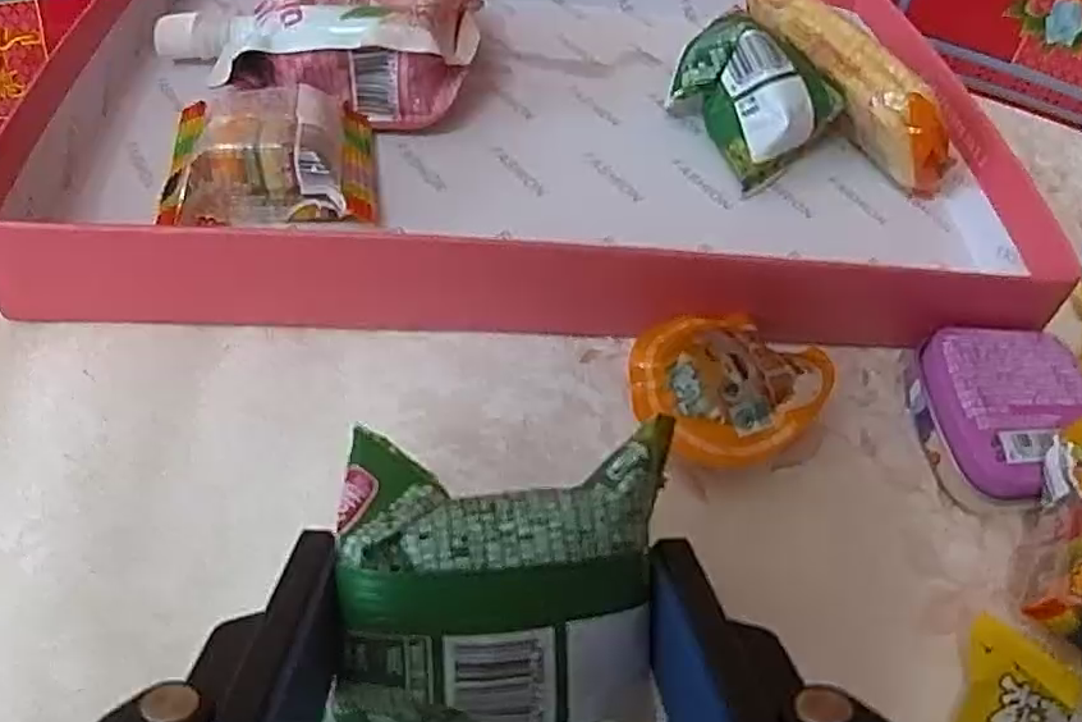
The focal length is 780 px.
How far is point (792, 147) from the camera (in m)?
0.210
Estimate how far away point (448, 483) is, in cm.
15.1
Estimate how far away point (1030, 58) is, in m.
0.277
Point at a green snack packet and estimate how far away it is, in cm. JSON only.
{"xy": [489, 608], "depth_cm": 10.1}
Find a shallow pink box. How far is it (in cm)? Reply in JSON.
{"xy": [559, 204], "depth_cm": 20.4}
